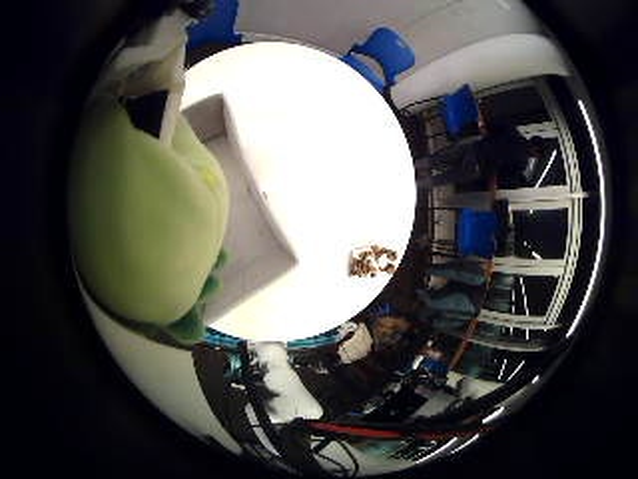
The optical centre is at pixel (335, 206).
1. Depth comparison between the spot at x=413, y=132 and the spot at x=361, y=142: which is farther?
spot at x=413, y=132
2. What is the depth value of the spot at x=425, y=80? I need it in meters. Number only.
1.309
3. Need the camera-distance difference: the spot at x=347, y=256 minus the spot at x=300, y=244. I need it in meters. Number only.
0.079
